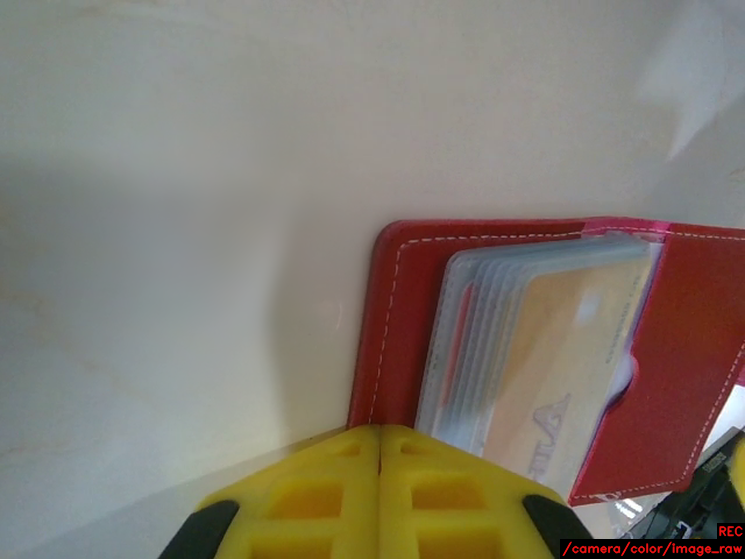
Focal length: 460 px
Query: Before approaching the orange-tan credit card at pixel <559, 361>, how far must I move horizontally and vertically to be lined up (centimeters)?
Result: Right by 4.1 cm, up by 1.0 cm
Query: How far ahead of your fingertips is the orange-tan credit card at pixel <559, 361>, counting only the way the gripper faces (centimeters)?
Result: 1.6 cm
